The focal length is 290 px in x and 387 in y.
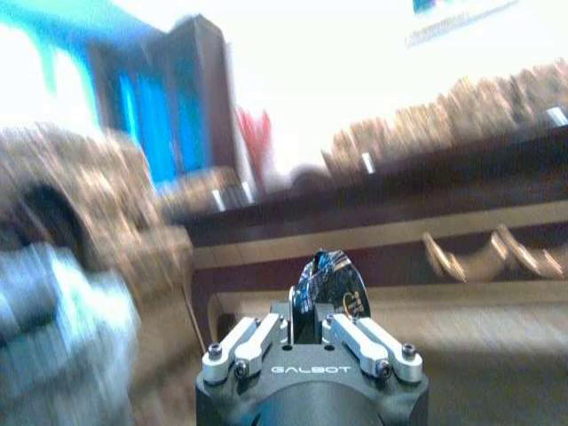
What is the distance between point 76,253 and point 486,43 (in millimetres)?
2397

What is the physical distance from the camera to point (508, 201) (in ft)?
1.304

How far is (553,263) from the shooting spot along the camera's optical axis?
15.00 inches

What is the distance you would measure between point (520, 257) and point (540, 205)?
58 millimetres

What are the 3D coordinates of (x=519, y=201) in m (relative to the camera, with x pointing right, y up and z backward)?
(0.321, 0.016, -0.392)

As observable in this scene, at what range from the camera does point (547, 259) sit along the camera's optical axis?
383mm

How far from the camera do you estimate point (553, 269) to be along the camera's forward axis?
15.04 inches

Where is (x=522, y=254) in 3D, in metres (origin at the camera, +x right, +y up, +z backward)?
(0.326, -0.039, -0.394)

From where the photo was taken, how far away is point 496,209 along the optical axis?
0.403m

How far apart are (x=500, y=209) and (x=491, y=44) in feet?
6.509

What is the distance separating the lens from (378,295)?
499mm

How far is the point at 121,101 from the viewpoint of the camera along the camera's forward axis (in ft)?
10.525

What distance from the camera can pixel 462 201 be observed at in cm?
41.8

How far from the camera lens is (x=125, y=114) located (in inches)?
126.36

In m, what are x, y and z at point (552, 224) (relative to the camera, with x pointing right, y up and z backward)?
(0.355, -0.007, -0.380)
